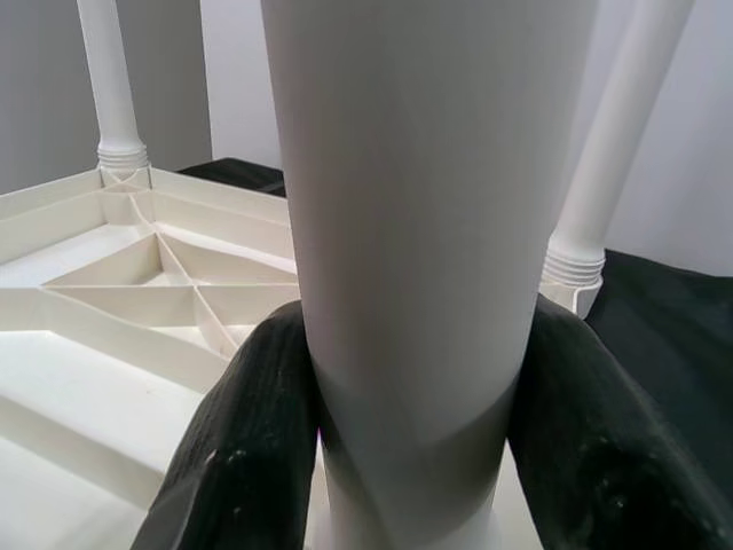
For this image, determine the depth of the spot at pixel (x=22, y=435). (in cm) Approximately 21.4 cm.
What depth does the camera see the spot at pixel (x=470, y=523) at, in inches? Approximately 3.1 in.
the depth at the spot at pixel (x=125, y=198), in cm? Approximately 43.0 cm.
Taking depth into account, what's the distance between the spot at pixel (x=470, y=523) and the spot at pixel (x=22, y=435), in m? Approximately 0.226 m.
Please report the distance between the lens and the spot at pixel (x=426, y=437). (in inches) Approximately 2.6 in.
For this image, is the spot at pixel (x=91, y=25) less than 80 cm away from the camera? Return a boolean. True
